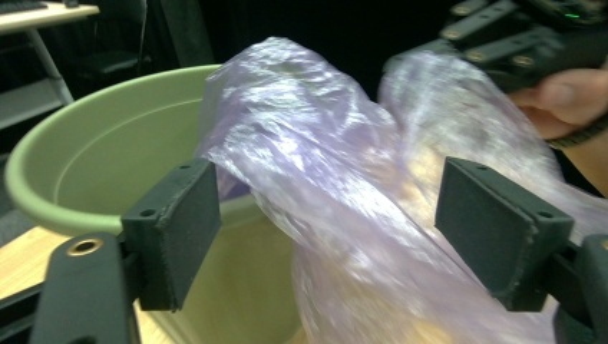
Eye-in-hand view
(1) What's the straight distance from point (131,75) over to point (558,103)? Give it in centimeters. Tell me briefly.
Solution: Roughly 198.2 cm in a straight line.
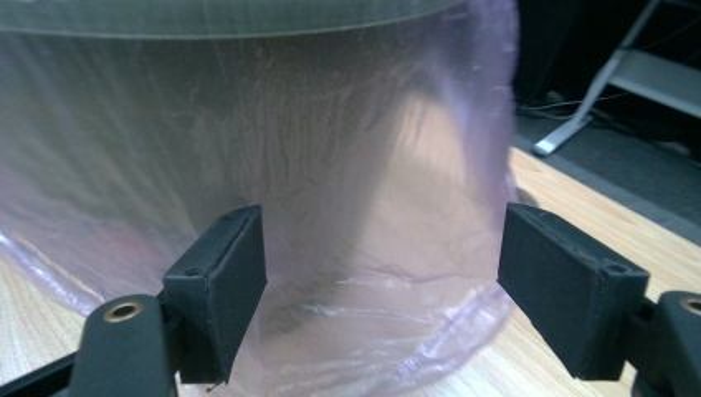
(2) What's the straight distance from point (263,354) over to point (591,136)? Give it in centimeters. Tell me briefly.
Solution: Roughly 192.0 cm in a straight line.
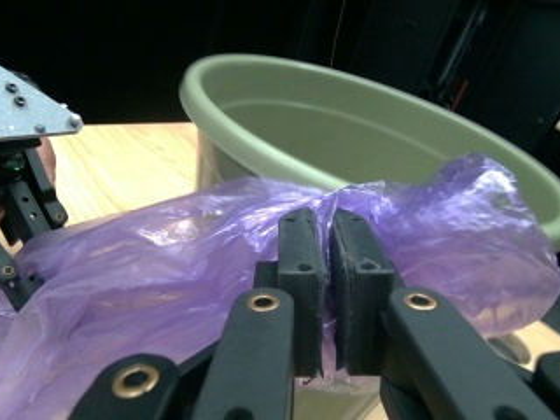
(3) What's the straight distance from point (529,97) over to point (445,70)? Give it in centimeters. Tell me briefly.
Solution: Roughly 51.0 cm in a straight line.
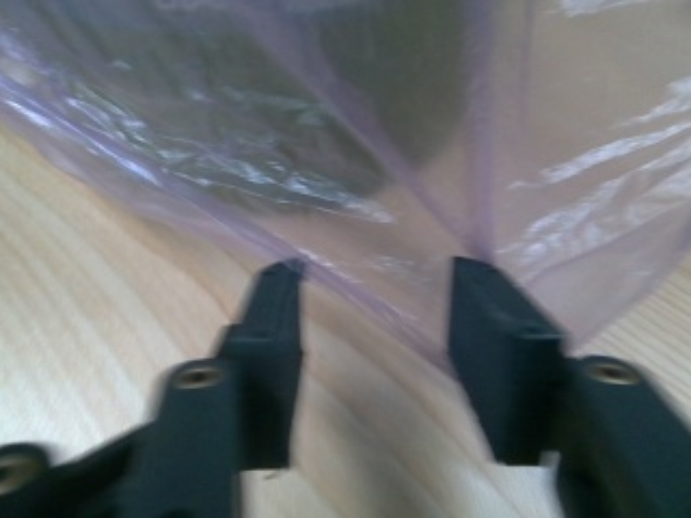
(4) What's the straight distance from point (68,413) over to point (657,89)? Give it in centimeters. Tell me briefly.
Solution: Roughly 23.9 cm in a straight line.
